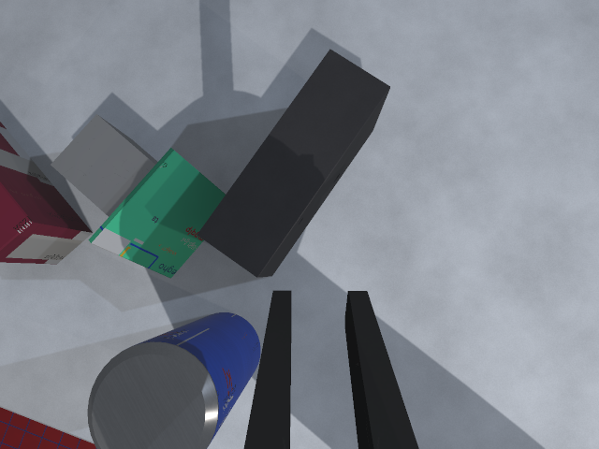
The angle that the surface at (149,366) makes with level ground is 0°.
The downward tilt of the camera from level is 83°.
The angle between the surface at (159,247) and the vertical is 27°.
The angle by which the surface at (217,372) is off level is 90°.
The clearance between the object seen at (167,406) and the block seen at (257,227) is 35 mm.
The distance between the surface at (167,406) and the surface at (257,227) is 101 mm.
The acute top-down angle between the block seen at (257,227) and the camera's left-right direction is 55°.
